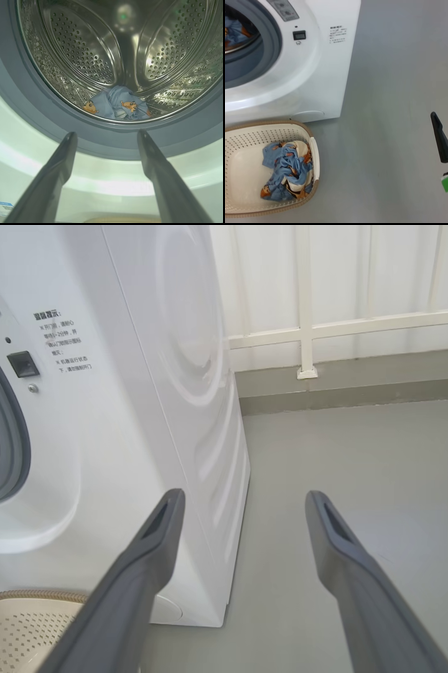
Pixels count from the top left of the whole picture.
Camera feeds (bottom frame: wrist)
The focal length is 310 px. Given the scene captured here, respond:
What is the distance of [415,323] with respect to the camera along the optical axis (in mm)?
897

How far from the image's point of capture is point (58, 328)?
9.01 inches

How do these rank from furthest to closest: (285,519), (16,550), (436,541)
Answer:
(285,519)
(436,541)
(16,550)

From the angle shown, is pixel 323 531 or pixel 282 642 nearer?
pixel 323 531

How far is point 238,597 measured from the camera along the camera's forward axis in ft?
1.75

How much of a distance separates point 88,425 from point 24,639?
454 mm

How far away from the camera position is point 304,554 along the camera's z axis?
57.8 cm

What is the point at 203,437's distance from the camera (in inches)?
17.21

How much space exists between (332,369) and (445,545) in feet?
2.35

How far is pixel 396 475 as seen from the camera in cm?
70.2

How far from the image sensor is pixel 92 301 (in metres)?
0.22

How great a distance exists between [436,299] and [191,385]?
903mm

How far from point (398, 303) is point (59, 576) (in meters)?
1.09

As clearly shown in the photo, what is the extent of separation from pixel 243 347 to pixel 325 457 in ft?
1.72

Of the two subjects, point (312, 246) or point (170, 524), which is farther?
point (312, 246)

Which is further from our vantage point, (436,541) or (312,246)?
(312,246)

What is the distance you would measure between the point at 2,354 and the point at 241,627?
0.48 metres

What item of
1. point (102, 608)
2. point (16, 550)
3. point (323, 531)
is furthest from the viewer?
point (16, 550)

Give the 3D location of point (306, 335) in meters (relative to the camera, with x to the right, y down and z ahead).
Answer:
(0.264, -0.361, 0.970)

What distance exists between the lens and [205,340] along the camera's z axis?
0.46 meters

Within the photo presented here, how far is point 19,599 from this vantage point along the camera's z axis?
47.2cm

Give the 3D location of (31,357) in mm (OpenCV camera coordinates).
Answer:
(-163, -78, 265)

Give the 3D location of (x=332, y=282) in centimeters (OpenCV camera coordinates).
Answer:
(32.8, -50.4, 91.4)
